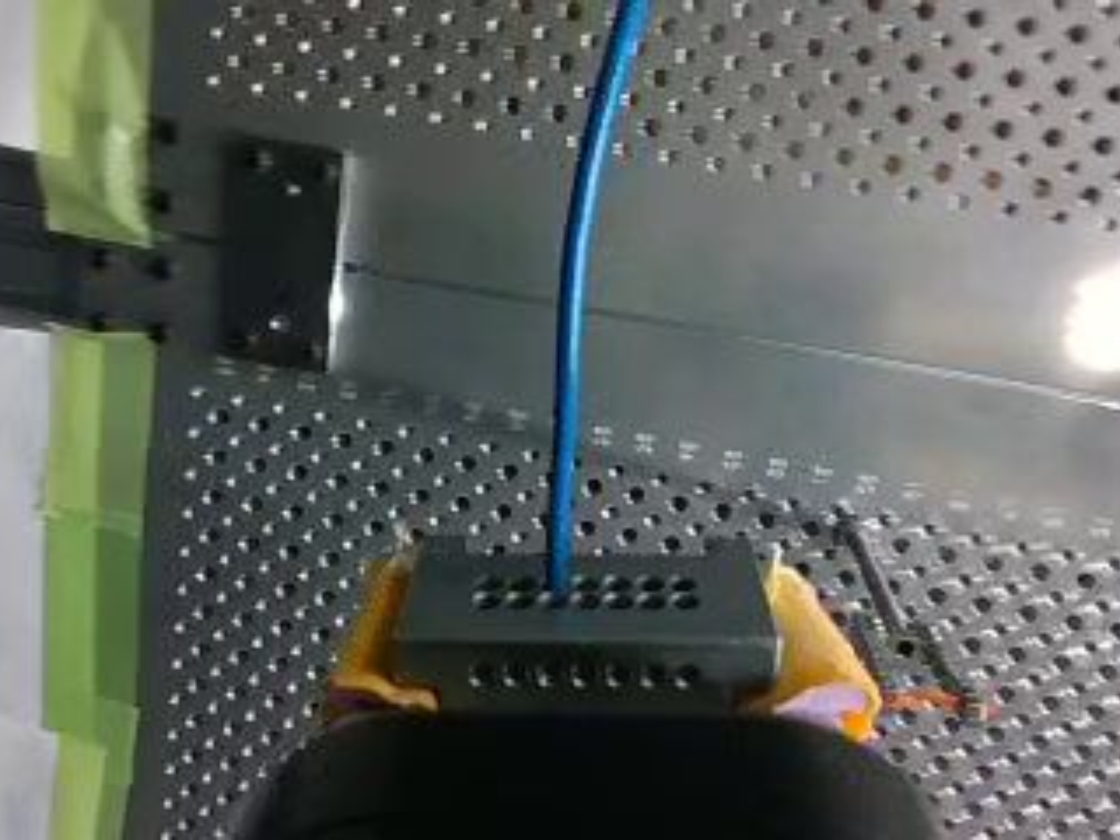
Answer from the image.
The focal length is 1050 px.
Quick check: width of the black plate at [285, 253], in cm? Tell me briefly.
5.4 cm or so.

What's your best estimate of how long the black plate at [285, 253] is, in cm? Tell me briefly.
Probably 9.9 cm.

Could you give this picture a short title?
Blue Cable Over Perforated Metal

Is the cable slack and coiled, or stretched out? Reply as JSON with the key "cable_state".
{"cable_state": "stretched out"}

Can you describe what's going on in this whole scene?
A wrist or gripper camera looks over a grey metal surface covered in rows of small holes, with a smooth band running across it. A blue cable runs from the top of the view down to a dark block with holes in it, which has yellow-orange material at both sides. Strips of green tape line the left side, near a black plate fixed to the surface.

